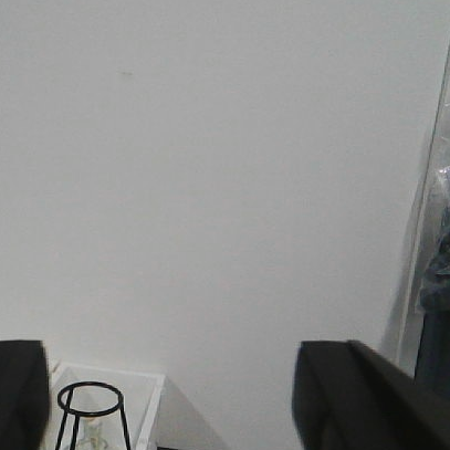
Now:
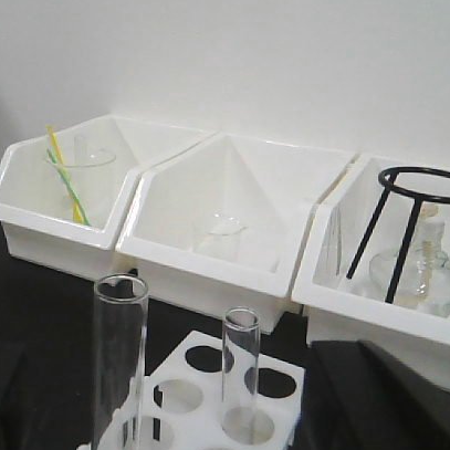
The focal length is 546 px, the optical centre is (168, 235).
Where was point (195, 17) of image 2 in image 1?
out of view
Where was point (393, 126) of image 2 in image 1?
[80, 340]
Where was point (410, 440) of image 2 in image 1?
on the gripper
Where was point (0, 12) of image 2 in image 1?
out of view
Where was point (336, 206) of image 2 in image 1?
hidden
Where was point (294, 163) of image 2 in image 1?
hidden
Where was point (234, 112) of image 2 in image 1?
out of view
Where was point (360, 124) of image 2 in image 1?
[59, 340]
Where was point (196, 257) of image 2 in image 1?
out of view
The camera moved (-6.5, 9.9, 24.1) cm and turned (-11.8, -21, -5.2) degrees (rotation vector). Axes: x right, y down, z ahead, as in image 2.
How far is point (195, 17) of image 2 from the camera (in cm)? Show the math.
In image 1: out of view, so can't triangulate
Depth ≈ 61.3 cm
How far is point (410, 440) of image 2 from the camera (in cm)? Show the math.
In image 1: it moves with the camera, so can't triangulate
Depth ≈ 8.0 cm
